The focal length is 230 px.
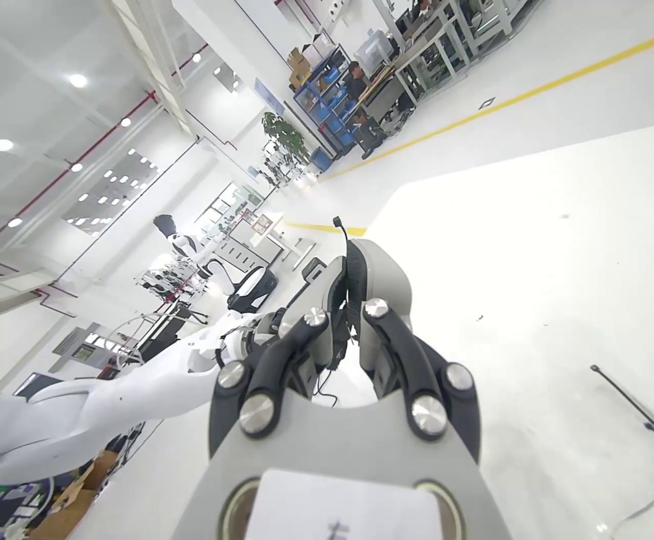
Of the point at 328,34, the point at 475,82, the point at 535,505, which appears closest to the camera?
the point at 535,505

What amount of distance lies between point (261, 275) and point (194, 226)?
4257 millimetres

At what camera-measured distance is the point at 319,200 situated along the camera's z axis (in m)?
4.241

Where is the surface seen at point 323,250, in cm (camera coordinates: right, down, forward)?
(-27.7, -2.6, 275.2)

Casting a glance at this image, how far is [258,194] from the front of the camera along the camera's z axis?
20.923ft

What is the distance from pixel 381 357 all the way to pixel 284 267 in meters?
3.295

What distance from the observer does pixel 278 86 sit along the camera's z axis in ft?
14.316

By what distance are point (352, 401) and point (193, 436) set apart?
2.535 meters

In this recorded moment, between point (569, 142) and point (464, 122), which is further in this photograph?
point (464, 122)

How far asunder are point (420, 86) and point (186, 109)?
5.717m

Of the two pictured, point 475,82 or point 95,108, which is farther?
point 95,108

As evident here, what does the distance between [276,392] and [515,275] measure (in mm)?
402

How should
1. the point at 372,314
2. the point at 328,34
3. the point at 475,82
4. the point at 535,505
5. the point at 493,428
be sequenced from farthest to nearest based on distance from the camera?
1. the point at 328,34
2. the point at 475,82
3. the point at 493,428
4. the point at 535,505
5. the point at 372,314

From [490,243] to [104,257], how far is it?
765.8 cm

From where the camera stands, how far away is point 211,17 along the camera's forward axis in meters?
3.731

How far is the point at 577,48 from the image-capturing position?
5.736 feet

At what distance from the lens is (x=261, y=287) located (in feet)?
9.360

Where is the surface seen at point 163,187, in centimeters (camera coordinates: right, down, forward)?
(-469.9, -165.1, 582.3)

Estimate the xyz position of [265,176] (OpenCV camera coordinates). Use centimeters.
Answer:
(-215.4, -201.9, 604.7)

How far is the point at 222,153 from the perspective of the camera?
20.346 feet

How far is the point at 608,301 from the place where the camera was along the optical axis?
0.261 m

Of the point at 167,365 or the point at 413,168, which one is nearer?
the point at 167,365

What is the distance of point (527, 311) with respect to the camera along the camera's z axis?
311mm
